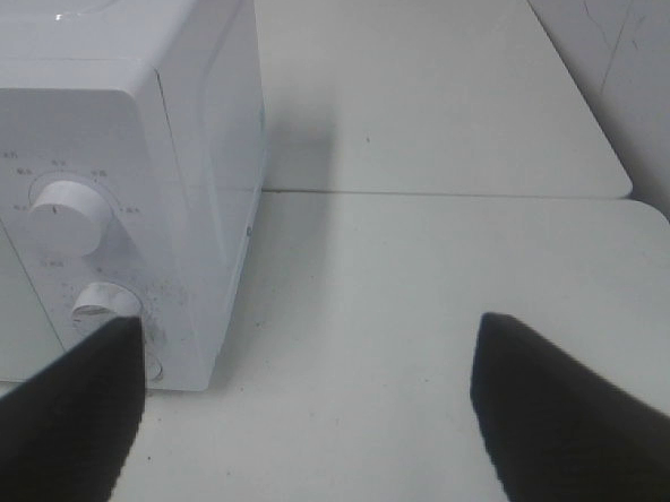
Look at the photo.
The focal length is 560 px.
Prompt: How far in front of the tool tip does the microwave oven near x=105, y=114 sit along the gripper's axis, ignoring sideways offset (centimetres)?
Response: 16.4 centimetres

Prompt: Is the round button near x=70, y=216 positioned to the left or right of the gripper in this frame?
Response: left

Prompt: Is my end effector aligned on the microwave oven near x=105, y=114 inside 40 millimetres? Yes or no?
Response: no

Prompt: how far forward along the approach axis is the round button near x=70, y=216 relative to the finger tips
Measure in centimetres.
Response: 16.4 centimetres

